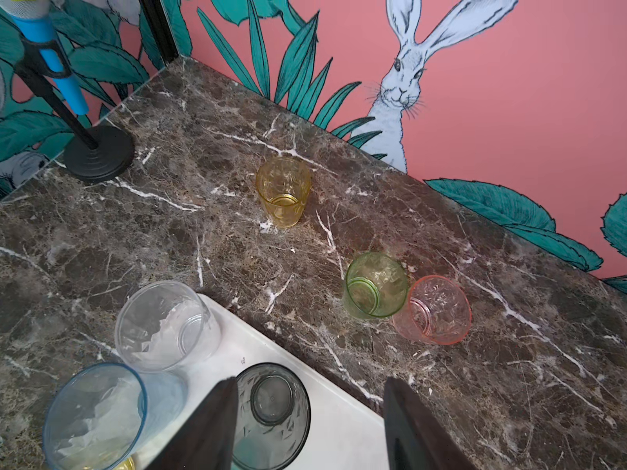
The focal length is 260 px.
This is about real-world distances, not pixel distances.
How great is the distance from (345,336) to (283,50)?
0.487 metres

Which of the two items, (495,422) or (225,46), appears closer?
(495,422)

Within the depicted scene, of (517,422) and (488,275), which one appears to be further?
(488,275)

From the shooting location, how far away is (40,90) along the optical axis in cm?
36.9

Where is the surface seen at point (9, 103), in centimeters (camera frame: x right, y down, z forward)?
(-50.9, -20.7, 43.9)

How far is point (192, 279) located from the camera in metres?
0.419

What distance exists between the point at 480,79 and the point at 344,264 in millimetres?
317

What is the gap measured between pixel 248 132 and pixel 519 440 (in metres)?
0.659

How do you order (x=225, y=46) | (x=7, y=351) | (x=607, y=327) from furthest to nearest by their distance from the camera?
(x=225, y=46) → (x=607, y=327) → (x=7, y=351)

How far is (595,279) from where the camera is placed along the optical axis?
1.602ft

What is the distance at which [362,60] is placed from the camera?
441mm

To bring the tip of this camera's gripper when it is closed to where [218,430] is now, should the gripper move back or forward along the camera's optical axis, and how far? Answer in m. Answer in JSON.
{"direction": "back", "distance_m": 0.018}

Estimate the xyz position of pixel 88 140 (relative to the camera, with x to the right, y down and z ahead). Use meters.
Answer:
(-0.389, -0.153, 0.454)

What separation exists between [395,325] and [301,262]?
0.579ft

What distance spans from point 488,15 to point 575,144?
0.674 ft

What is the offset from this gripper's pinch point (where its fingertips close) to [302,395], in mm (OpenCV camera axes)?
(-8, 89, 154)

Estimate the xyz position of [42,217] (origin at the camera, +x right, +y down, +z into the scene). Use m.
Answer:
(-0.455, -0.027, 0.435)

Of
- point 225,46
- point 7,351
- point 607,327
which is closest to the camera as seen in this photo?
point 7,351

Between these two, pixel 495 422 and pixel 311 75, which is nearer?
pixel 495 422

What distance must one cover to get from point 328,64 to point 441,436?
52.3cm

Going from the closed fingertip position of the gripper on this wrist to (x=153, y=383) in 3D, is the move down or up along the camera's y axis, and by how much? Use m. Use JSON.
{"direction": "down", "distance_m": 0.084}

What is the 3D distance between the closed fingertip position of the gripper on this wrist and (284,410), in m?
0.194

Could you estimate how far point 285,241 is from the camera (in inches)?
18.09

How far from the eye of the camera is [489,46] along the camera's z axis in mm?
350

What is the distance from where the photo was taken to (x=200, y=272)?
0.424m

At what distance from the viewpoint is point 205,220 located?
1.511ft

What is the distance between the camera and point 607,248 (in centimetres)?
45.7
